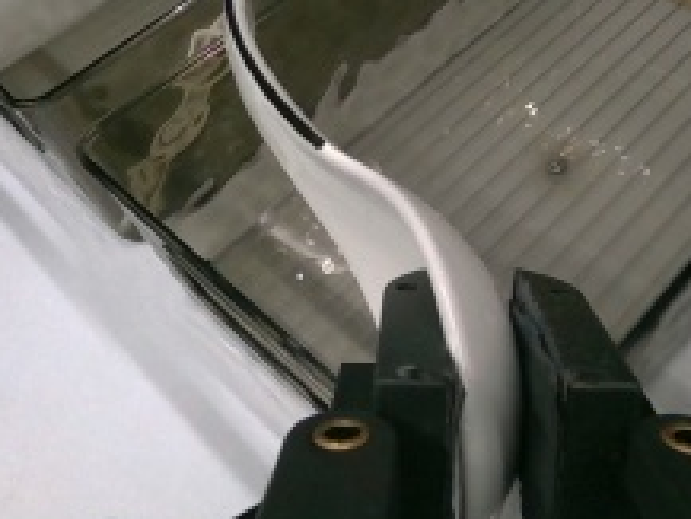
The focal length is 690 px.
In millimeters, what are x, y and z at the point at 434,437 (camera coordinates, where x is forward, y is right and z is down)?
(75, 10, 20)

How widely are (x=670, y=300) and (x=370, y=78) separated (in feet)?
0.551

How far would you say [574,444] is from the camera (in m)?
0.073

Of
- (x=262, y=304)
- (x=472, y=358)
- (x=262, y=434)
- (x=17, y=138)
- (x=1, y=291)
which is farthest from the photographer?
(x=17, y=138)

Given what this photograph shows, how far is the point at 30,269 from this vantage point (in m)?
0.283

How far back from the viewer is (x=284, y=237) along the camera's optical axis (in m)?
0.265

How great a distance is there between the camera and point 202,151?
0.858ft

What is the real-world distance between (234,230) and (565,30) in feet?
0.556

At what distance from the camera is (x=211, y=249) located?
26.8 centimetres

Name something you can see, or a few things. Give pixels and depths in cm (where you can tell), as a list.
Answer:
- white spoon [370,202]
- bin [625,84]: 27.7 cm

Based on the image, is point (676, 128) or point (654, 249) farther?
point (676, 128)

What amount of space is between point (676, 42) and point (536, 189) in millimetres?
100

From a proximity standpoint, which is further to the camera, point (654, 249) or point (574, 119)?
point (574, 119)

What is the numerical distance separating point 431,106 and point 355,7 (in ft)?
0.183

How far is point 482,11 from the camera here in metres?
0.301

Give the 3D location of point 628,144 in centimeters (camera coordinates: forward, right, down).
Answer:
(25.9, 11.0, -4.4)

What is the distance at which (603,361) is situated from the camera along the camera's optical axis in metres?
0.076

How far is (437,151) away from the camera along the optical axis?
27.6 cm
